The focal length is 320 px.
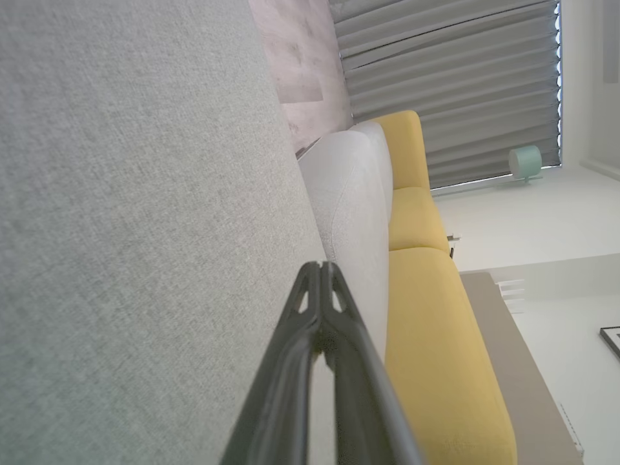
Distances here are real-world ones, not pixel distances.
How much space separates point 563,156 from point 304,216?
12.771ft

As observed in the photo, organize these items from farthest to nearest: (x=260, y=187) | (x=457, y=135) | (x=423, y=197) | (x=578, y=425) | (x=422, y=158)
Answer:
(x=457, y=135) > (x=422, y=158) > (x=423, y=197) > (x=578, y=425) > (x=260, y=187)

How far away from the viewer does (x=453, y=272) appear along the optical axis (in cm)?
146.7

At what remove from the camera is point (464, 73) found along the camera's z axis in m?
3.153

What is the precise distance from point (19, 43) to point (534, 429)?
1.406m

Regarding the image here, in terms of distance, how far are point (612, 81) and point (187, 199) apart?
3854 mm

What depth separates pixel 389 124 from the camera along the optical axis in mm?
2766

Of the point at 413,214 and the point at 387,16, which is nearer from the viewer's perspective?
the point at 413,214

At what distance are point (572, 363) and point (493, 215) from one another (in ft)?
4.721

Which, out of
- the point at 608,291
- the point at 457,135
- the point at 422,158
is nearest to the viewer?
the point at 608,291

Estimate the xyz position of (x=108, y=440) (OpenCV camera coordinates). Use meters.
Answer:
(-0.072, 0.074, 0.107)

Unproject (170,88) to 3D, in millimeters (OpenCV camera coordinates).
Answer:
(-75, -77, 173)

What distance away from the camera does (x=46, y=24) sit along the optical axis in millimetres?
113

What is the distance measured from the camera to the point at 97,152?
0.124m

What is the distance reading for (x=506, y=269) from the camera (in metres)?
1.850

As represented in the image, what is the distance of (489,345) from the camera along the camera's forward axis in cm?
135.5

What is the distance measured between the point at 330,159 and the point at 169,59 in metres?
0.885

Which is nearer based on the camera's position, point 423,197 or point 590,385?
point 590,385

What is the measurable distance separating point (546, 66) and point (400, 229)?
255.2 centimetres

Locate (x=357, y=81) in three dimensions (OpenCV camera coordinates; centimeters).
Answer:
(50.6, -161.0, 340.2)

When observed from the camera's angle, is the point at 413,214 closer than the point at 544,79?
Yes

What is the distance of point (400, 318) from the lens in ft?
3.909

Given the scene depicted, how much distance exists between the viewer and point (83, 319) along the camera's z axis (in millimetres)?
108
